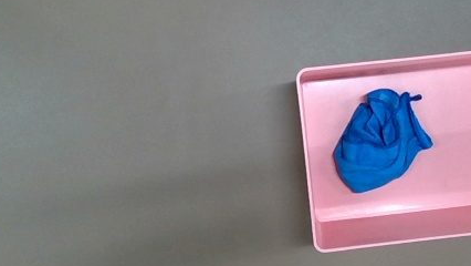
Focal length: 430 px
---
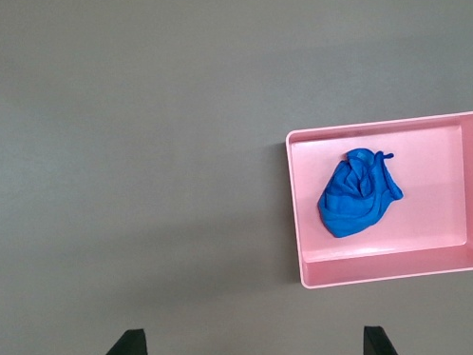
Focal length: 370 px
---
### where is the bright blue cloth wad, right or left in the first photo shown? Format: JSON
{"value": "right"}

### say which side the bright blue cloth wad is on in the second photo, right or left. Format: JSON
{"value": "right"}

